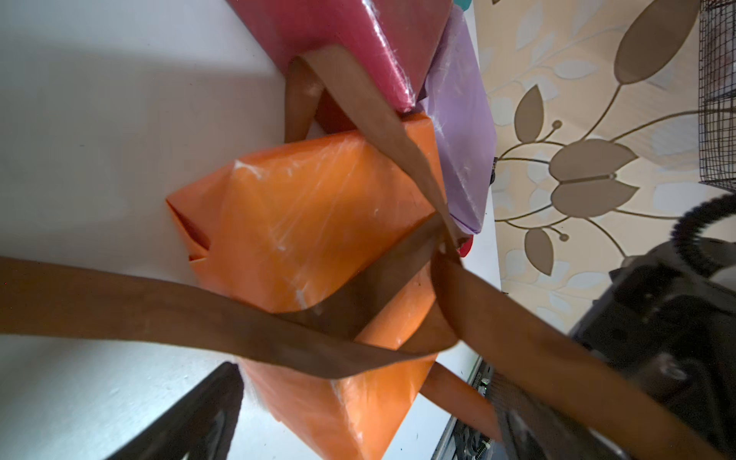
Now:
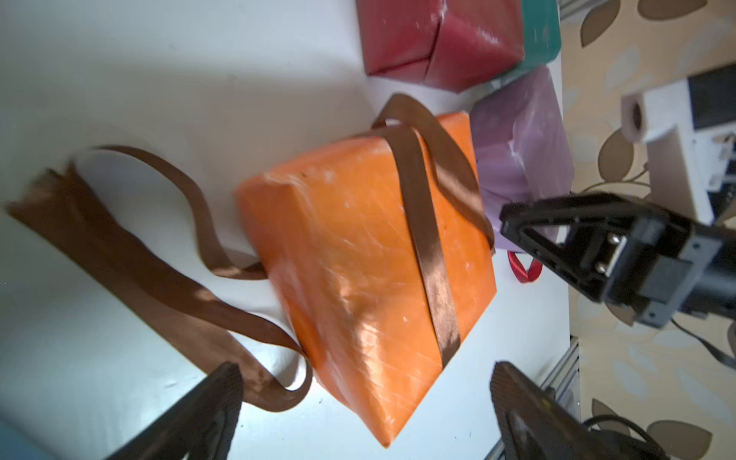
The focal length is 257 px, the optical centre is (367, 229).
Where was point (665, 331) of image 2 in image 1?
[577, 274]
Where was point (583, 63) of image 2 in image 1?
[495, 21]
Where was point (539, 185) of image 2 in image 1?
[463, 154]
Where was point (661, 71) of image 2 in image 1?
[562, 30]
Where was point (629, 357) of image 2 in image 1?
[549, 302]
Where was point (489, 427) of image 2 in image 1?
[436, 417]
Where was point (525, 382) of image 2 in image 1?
on the gripper
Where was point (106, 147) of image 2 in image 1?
out of view
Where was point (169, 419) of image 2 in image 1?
on the gripper
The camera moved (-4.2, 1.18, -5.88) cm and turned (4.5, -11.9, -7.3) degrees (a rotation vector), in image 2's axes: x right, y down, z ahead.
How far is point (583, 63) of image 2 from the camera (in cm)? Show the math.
Same point in image 1: (495, 21)
Lens distortion: small, but non-square pixels can throw off triangulation
Estimated depth ≈ 59.0 cm
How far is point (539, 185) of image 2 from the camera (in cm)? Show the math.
Same point in image 1: (463, 154)
Lens distortion: small
With the camera's turn undone = (463, 154) rotated by (-4.5, 11.9, 7.3) degrees = (536, 186)
Parallax in x = 536 - 539 = -3 px, too small to triangulate
Estimated depth ≈ 24.8 cm
